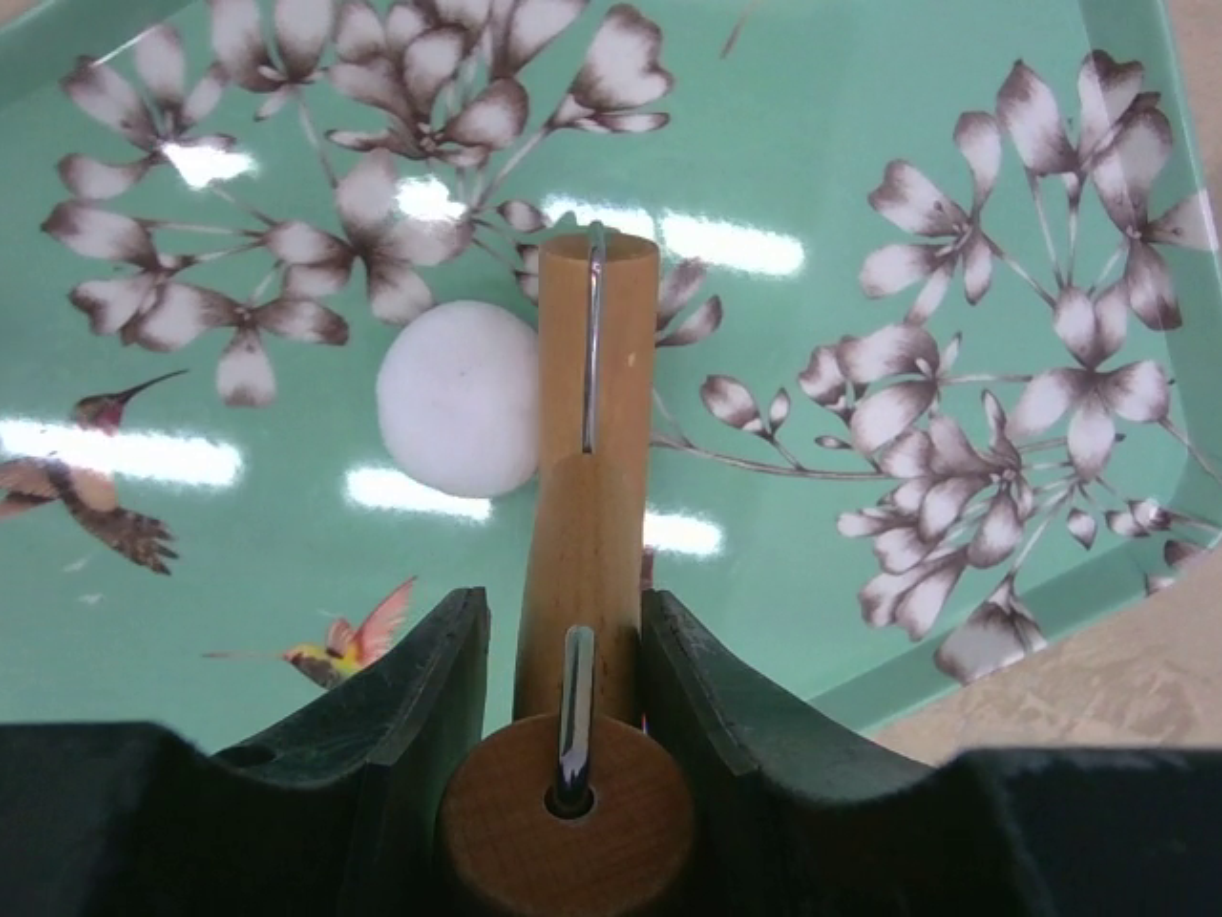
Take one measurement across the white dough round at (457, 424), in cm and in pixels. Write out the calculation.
Real size ≈ 5.7 cm
Edges: (457, 302), (457, 495)
Size in the image = 495 - 302 = 193 px
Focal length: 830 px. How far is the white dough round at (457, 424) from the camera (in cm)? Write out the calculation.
Depth = focal length · real size / size in the image = 830 · 5.7 / 193 = 24.5 cm
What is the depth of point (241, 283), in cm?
23.5
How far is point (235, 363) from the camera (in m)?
0.242
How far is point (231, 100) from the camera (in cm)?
21.9
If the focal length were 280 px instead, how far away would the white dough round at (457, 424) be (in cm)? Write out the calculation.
Depth = focal length · real size / size in the image = 280 · 5.7 / 193 = 8.3 cm
